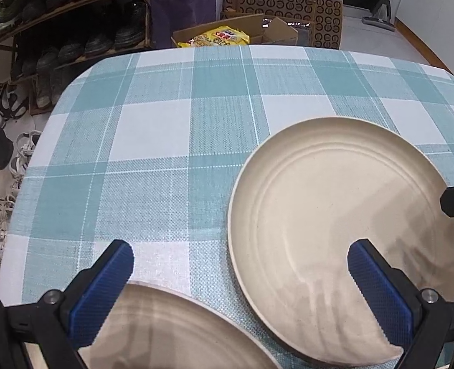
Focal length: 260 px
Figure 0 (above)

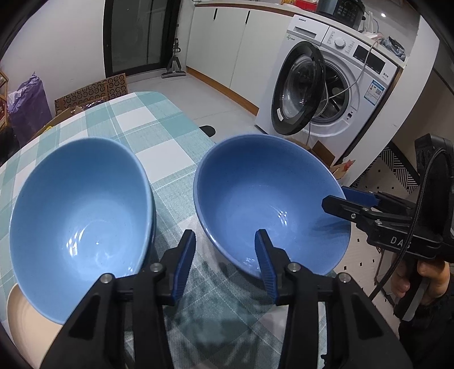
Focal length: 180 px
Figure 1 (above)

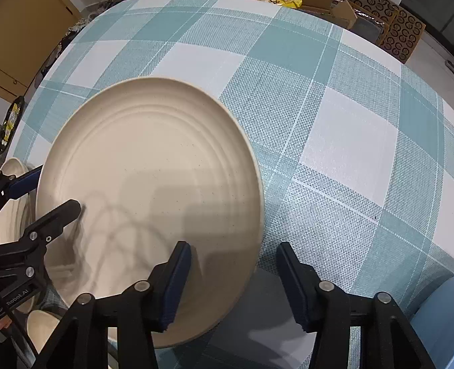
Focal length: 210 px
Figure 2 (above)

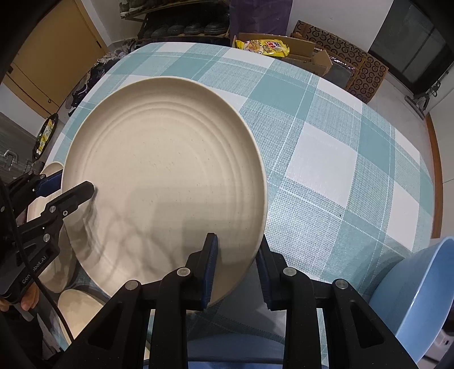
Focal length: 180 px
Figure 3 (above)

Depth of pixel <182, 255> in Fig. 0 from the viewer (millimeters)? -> 175
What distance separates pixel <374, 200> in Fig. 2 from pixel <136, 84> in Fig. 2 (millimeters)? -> 200
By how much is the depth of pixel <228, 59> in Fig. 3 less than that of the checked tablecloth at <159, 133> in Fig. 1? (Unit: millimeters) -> 92
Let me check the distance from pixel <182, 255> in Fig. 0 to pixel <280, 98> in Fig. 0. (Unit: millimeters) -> 185
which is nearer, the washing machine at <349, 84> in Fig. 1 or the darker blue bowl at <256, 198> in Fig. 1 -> darker blue bowl
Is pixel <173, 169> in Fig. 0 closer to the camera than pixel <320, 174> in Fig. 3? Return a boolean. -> false
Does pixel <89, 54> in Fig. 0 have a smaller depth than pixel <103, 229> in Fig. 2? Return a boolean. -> false
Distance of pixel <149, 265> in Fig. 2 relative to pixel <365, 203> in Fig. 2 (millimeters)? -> 163
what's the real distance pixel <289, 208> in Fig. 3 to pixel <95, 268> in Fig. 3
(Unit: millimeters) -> 202
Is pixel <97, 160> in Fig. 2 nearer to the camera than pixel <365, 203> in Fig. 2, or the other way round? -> pixel <365, 203> in Fig. 2
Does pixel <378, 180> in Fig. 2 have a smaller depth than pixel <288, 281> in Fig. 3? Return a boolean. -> false
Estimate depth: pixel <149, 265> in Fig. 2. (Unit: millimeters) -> 133
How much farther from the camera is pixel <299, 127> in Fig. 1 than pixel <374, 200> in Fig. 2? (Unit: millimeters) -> 486
